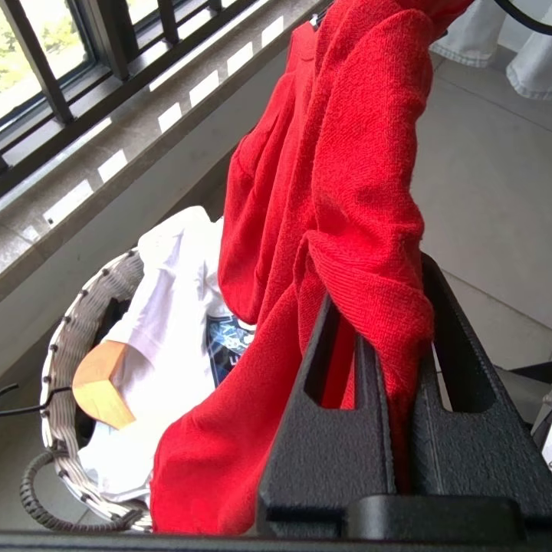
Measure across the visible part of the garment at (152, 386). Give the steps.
True size ≈ 38.5 cm
Endpoints: (123, 499), (200, 207)
Apparent size = √((200 − 123)² + (499 − 207)²) = 302 px
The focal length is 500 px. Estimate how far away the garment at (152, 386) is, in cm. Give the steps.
Depth = focal length × true size ÷ apparent size = 500 × 38.5 ÷ 302 = 63.7 cm
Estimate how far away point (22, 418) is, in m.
0.884
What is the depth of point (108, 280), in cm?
68.5
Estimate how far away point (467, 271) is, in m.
1.163
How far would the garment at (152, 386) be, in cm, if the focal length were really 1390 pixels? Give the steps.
Depth = focal length × true size ÷ apparent size = 1390 × 38.5 ÷ 302 = 177.2 cm
